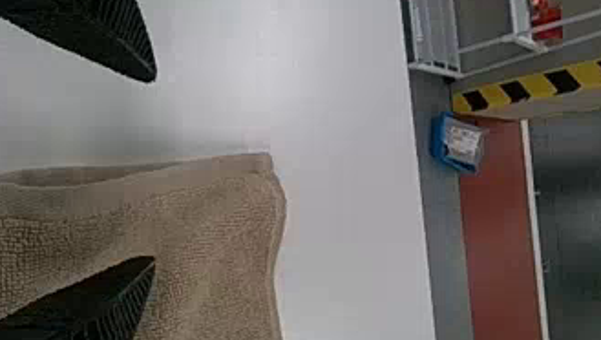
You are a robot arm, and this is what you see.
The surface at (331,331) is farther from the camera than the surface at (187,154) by 0.058 metres.
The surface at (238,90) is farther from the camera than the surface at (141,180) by 0.052 metres.
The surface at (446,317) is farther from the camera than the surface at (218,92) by 1.569 metres.
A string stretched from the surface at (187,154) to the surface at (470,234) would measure 2.046 metres.
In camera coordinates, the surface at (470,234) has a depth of 2.024 metres.
